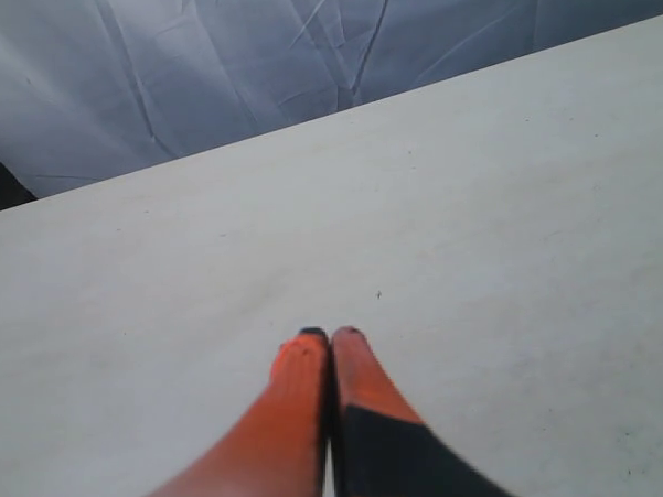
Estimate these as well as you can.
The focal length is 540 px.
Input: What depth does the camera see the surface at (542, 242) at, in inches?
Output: ~18.4 inches
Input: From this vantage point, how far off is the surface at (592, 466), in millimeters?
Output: ~367 millimeters
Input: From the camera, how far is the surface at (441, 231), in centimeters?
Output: ~49.3 centimeters
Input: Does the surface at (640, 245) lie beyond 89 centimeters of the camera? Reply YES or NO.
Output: NO
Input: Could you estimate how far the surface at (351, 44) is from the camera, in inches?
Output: ~27.4 inches
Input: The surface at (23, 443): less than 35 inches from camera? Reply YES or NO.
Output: YES
